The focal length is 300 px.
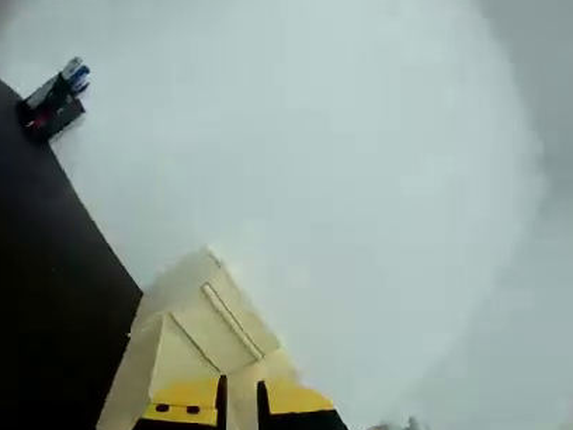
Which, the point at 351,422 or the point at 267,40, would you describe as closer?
the point at 267,40

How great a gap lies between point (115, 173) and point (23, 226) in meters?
0.287

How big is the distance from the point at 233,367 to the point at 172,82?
1.659 feet

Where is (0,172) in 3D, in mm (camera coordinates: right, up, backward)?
(-291, 56, -199)

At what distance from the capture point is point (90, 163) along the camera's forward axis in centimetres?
45.3

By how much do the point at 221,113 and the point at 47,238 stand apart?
0.390 m

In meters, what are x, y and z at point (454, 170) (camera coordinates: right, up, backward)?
(0.500, 0.139, -0.776)

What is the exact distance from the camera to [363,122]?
0.652 m

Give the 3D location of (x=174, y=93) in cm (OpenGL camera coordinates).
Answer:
(-20.4, 23.6, -50.4)

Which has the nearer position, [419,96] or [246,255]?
[246,255]

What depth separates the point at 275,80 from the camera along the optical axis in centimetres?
57.5

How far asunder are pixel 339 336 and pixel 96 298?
53.6 centimetres

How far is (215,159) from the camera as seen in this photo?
21.11 inches

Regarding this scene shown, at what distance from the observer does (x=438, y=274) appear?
76.3cm

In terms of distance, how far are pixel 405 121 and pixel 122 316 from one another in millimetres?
741

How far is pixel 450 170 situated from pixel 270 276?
60.2 cm

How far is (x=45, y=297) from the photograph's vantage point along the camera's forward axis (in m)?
0.182

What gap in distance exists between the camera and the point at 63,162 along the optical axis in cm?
43.3

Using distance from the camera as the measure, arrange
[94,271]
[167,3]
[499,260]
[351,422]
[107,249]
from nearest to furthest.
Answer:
[94,271]
[107,249]
[167,3]
[351,422]
[499,260]

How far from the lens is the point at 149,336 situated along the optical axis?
26.5cm

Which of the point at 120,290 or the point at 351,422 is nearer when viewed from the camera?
the point at 120,290

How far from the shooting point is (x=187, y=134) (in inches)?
20.33

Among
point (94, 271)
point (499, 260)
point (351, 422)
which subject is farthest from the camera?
point (499, 260)
